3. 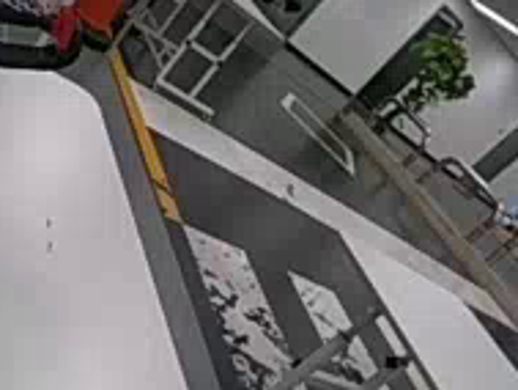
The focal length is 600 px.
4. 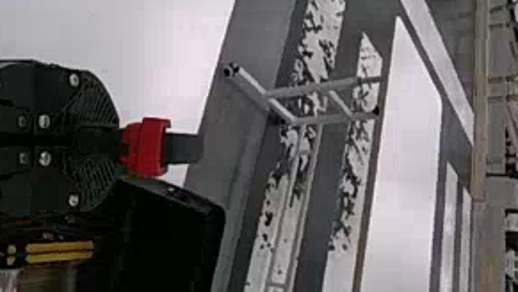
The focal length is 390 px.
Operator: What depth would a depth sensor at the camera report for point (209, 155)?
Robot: approximately 1.62 meters
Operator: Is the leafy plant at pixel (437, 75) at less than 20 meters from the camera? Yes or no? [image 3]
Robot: yes
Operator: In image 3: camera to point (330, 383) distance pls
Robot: approximately 1.65 meters
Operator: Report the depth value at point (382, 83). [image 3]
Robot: approximately 7.48 meters
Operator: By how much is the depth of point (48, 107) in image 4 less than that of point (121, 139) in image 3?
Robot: 2.68 meters
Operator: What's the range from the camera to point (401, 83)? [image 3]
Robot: approximately 7.48 meters
